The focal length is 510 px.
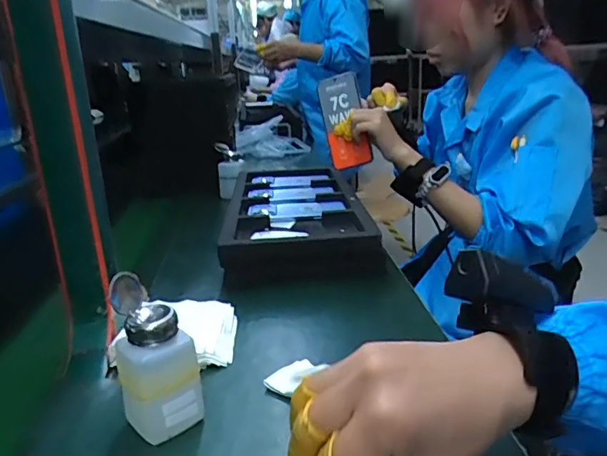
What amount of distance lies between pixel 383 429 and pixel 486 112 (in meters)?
0.658

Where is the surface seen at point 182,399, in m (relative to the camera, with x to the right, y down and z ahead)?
(-0.097, 0.138, 0.408)

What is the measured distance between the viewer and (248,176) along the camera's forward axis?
104.4 centimetres

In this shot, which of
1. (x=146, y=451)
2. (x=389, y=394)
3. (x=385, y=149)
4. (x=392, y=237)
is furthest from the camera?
(x=392, y=237)

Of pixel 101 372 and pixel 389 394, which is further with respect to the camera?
pixel 101 372

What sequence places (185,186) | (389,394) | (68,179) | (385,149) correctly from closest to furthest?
(389,394) → (68,179) → (385,149) → (185,186)

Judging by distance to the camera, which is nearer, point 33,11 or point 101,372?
point 33,11

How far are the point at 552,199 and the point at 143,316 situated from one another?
0.601 metres

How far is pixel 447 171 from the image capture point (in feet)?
2.565

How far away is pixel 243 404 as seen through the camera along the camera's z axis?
0.453 meters

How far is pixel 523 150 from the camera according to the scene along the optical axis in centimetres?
74.9

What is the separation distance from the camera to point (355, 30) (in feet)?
4.638

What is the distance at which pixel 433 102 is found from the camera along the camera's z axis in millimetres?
958

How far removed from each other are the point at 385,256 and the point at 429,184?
7.44 inches

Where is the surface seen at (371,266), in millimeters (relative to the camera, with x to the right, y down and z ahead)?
(87, 50, 649)

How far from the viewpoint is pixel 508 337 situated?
290 mm

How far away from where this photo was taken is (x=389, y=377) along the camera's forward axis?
0.246 meters

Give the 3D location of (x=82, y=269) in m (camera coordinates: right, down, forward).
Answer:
(-0.216, 0.040, 0.498)

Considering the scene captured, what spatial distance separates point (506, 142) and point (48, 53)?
0.625 m

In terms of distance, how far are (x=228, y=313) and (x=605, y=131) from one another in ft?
7.079

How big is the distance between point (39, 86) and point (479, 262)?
38.6 centimetres

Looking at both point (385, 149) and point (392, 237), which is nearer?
point (385, 149)

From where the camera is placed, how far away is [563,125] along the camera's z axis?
2.469 ft
